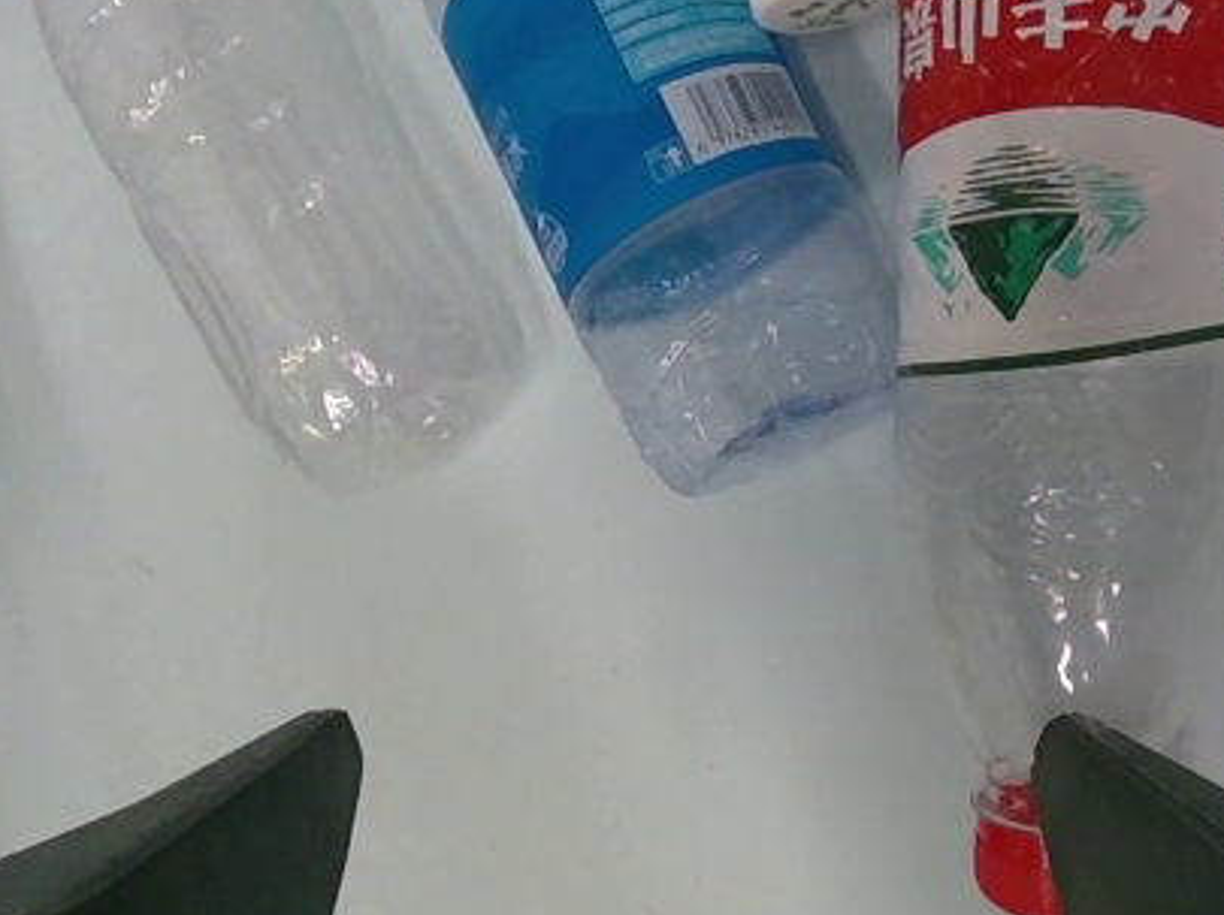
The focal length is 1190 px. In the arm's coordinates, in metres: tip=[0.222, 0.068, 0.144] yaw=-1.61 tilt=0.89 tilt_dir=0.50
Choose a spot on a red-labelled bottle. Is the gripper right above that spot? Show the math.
Red-labelled bottle: pixel (1083, 134)
Where the gripper would land: (939, 622)
Error right in the picture ≈ 0.029 m
Error up in the picture ≈ 0.079 m
Picture right, in the arm's axes = (cos(yaw), sin(yaw)) = (cos(-1.61), sin(-1.61)) = (-0.039, -0.999)
Picture up, in the arm's axes = (-sin(yaw), cos(yaw)) = (0.999, -0.039)
Move = error right × picture right + error up × picture up = 0.029 × (-0.039, -0.999) + 0.079 × (0.999, -0.039) = (0.078, -0.032) m
New position = tip + move = (0.222, 0.068) + (0.078, -0.032) = (0.300, 0.036) m
Distance to move = √(0.078² + (-0.032)²) = 0.084 m
Lined up (within 0.02 m)? 0.084 ≥ 0.02, so no
